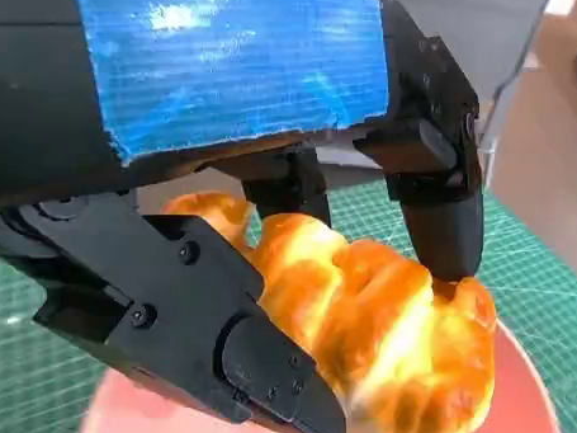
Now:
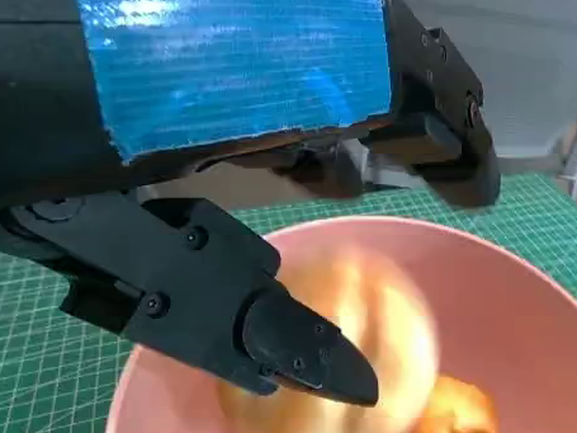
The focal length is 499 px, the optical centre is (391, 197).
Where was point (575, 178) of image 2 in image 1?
[491, 152]
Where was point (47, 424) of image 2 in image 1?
out of view
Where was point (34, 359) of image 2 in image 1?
out of view
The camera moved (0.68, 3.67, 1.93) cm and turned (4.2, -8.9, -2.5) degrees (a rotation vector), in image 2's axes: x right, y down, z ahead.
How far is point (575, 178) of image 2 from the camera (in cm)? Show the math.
Match in image 1: (491, 152)
Lens distortion: small
With the camera's turn undone = (491, 152) rotated by (-4.2, 8.9, 2.5) degrees = (576, 194)
Parallax in y = 194 − 178 = 16 px
Pixels from centre = 194 − 197 = -3 px
Depth = (focal length × move down − pixels from centre × move ahead) / parallax = (499 × 3.67 − (-3) × 1.93) / 16 = (1831.33 − (-5.79)) / 16 = 1837.12 / 16 = 114.8 cm
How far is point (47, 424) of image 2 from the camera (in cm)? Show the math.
Match in image 1: out of view, so can't triangulate
Estimated depth ≈ 25.2 cm
